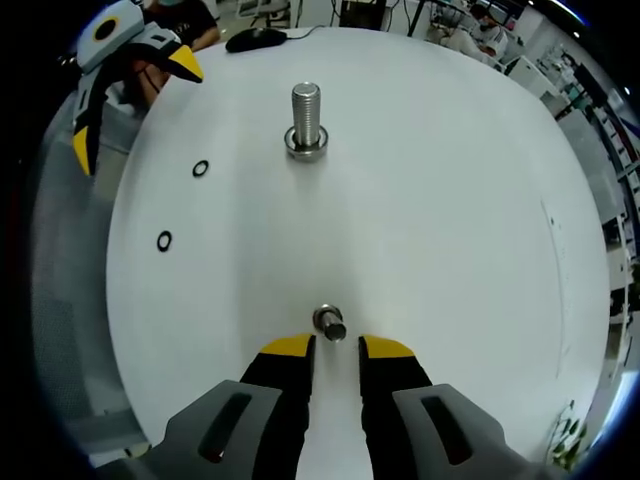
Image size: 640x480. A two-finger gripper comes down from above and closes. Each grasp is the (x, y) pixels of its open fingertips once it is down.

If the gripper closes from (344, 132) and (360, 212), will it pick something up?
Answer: No

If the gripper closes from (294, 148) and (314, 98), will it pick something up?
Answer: Yes

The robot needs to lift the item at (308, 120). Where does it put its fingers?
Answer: [[277, 122], [335, 122]]

